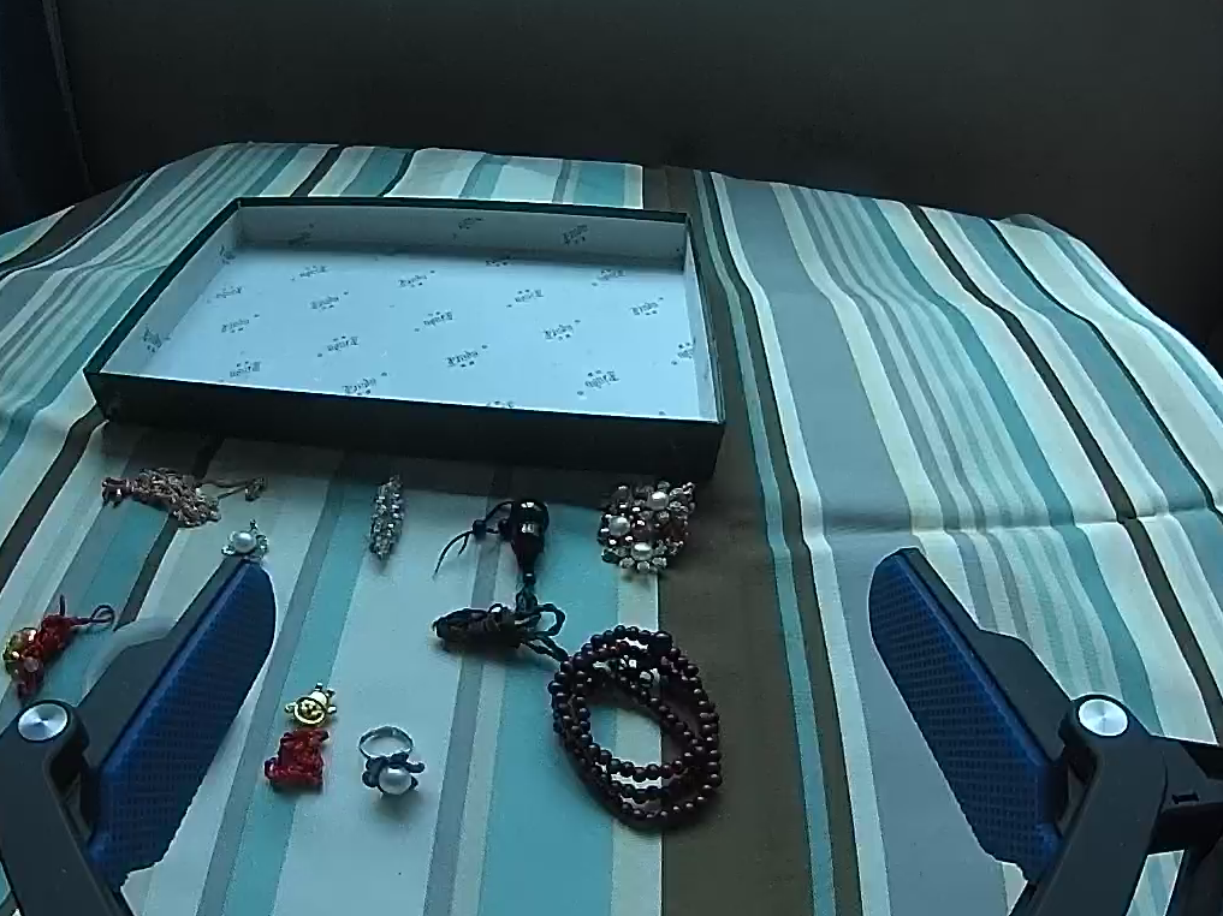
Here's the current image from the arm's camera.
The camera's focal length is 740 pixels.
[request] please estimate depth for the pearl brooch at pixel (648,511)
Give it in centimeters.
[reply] Its depth is about 31.1 cm.
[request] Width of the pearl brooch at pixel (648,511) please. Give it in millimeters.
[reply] About 39 mm.
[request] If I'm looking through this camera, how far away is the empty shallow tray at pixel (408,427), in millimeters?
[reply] It's 334 mm away.
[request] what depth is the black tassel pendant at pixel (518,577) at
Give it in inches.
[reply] The depth is 11.7 in.
